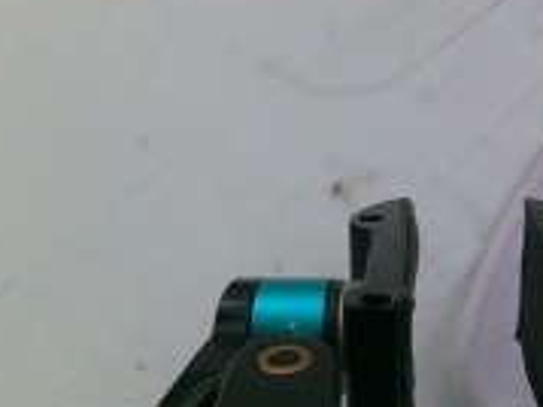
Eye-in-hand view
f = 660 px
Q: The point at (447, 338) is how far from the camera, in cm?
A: Close to 15.0 centimetres.
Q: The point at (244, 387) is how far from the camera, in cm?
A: Close to 6.9 centimetres.
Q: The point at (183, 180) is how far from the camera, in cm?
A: Close to 18.6 centimetres.
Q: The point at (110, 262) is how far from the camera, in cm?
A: Close to 17.5 centimetres.
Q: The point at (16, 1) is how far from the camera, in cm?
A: Close to 23.4 centimetres.
